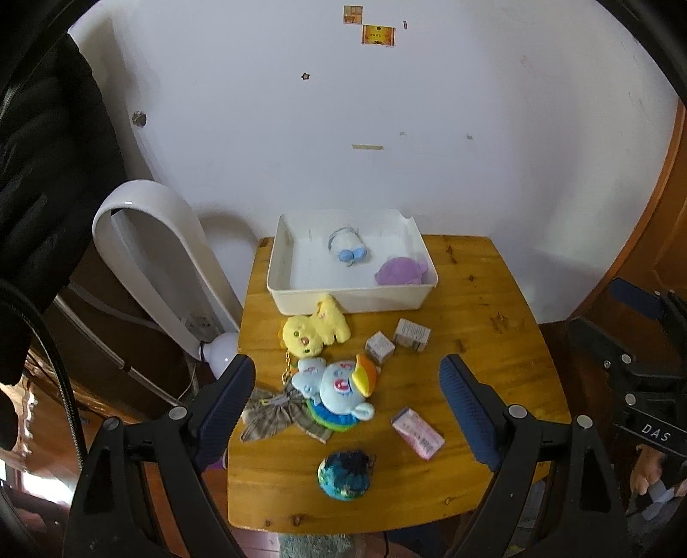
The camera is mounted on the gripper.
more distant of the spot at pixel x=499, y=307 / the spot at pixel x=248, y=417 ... The spot at pixel x=499, y=307.
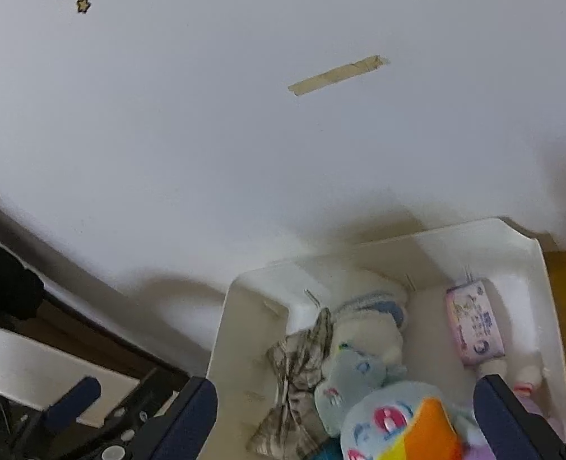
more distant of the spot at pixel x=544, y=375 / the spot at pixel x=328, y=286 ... The spot at pixel x=328, y=286.
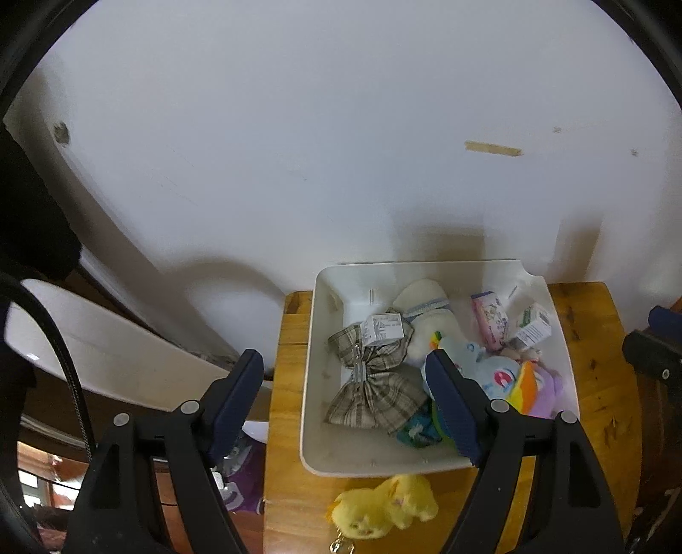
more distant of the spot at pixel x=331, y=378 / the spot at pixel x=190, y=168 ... The spot at pixel x=331, y=378.
